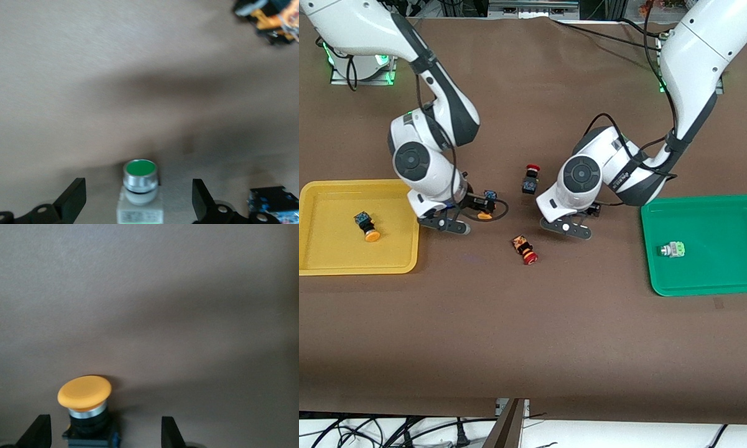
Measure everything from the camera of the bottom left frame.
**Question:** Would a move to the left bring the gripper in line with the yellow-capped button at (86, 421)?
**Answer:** Yes.

